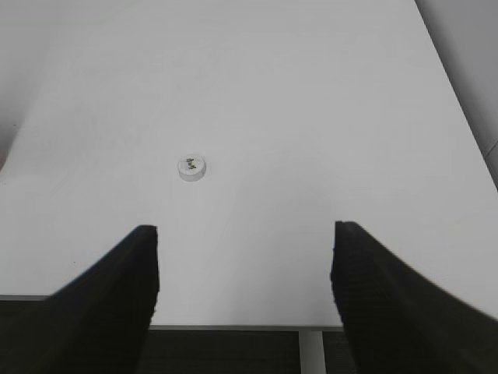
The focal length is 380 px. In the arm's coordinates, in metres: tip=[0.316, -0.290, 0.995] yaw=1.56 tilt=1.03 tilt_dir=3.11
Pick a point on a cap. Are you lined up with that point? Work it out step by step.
Cap: pixel (192, 167)
Spot straight below the gripper: (232, 368)
Error right in the image: about -0.045 m
Error up in the image: about 0.193 m
Image right, in the arm's axes = (cos(yaw), sin(yaw)) = (cos(1.56), sin(1.56)) = (0.011, 1.000)
Image up, in the arm's axes = (-sin(yaw), cos(yaw)) = (-1.000, 0.011)
Move = error right * image right + error up * image up = -0.045 * (0.011, 1.000) + 0.193 * (-1.000, 0.011) = (-0.193, -0.043) m
Target = tip + move = (0.316, -0.290) + (-0.193, -0.043) = (0.123, -0.333) m
Distance to move = sqrt((-0.193)^2 + (-0.043)^2) = 0.198 m
Lined up (within 0.02 m)? 0.198 >= 0.02, so no
